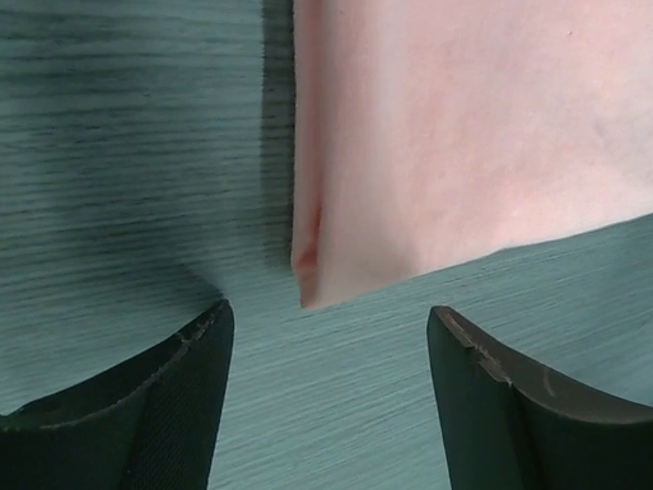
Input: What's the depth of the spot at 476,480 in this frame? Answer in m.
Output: 0.097 meters.
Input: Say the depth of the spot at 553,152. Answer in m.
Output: 0.176 meters.
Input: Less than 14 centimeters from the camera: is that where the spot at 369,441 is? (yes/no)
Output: No.
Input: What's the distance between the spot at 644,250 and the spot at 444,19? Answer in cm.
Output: 20.7 centimeters.
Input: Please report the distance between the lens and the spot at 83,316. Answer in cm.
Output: 13.1 centimeters.
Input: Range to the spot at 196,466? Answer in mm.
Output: 109 millimeters.
